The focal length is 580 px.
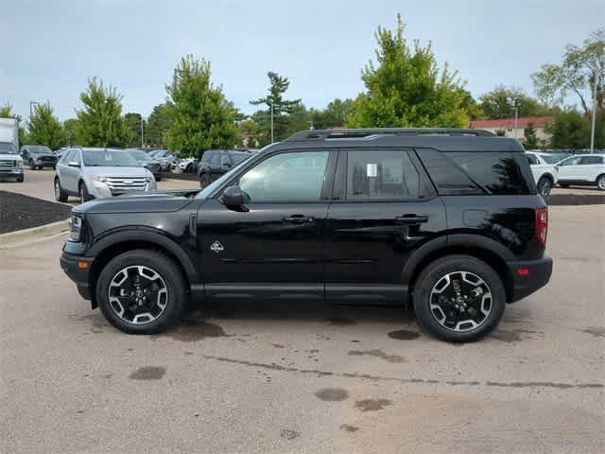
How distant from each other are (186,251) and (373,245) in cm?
163

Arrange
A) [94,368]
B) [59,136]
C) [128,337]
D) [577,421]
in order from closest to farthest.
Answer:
[577,421]
[94,368]
[128,337]
[59,136]

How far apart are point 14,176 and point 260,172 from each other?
23859mm

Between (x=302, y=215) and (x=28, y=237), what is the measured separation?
7.14 metres

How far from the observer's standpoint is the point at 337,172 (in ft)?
16.9

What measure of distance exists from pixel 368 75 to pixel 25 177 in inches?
842

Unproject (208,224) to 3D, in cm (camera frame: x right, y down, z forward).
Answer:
(-82, -2, 510)

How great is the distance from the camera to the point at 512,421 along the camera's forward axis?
141 inches

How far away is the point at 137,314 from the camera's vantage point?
5.21 metres

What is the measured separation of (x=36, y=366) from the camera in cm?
443

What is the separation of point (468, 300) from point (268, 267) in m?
1.74

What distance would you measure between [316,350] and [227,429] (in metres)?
1.54

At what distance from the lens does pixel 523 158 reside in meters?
5.11

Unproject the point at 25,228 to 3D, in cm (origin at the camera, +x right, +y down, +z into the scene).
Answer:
(-508, 3, 1068)

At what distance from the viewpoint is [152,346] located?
16.1 ft

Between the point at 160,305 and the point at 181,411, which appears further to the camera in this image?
the point at 160,305

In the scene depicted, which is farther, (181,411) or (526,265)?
(526,265)

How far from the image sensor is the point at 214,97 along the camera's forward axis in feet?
108

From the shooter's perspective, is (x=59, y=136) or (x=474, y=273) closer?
(x=474, y=273)

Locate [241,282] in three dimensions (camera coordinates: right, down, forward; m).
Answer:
(-0.54, 0.49, 5.12)

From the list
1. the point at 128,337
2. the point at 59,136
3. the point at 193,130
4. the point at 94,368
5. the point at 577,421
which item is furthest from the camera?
the point at 59,136

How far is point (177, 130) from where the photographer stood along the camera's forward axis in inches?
1292

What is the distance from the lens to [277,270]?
508 centimetres
